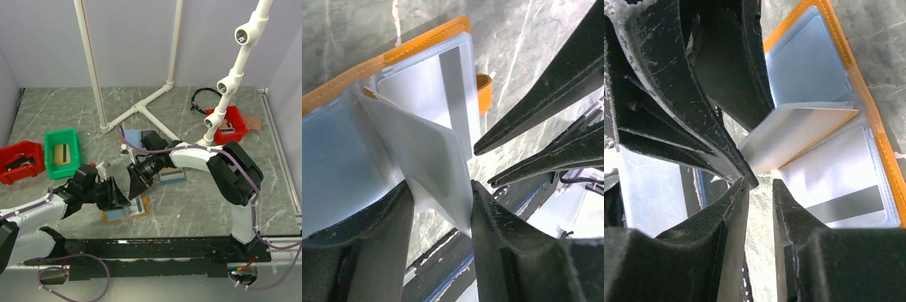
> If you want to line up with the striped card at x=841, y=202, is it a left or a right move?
right
